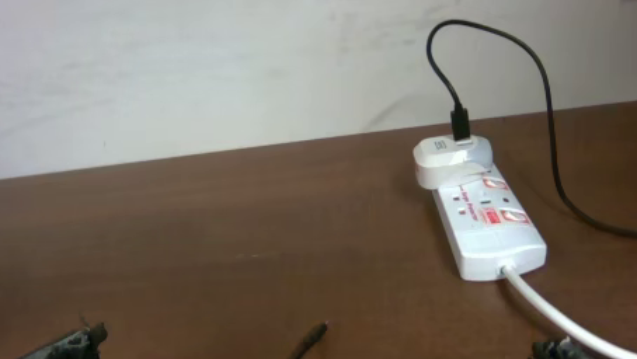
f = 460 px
Looking through the camera, the surface at (574, 41) is about 55.7 cm away.
From the lens, the surface at (557, 275) is about 34.0 cm away.
Along the camera's viewing axis, the surface at (400, 288) is 35.4 cm out.
